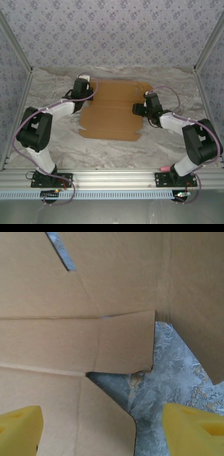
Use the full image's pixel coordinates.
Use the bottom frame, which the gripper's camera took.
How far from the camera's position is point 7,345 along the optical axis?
0.599 feet

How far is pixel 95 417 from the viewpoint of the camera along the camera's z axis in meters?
0.144

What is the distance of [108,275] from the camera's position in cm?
11.2

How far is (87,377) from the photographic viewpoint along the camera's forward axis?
15.4cm

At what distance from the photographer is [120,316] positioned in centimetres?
15.8

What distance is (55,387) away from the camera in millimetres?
159

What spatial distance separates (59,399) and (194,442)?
117mm

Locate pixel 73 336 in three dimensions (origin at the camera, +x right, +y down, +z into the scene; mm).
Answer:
(-36, -7, 166)

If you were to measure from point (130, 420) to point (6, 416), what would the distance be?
89 mm

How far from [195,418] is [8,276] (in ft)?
0.462

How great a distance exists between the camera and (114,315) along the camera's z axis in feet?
0.522

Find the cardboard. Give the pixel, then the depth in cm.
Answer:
(44,339), 17.3 cm

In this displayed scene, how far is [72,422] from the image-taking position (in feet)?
0.484

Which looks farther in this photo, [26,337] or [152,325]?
[26,337]

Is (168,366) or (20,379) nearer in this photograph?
(168,366)

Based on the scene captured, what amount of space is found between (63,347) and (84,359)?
24 millimetres

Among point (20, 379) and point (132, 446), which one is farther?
point (20, 379)

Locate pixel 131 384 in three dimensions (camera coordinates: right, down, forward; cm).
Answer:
(1.6, 3.3, 14.7)
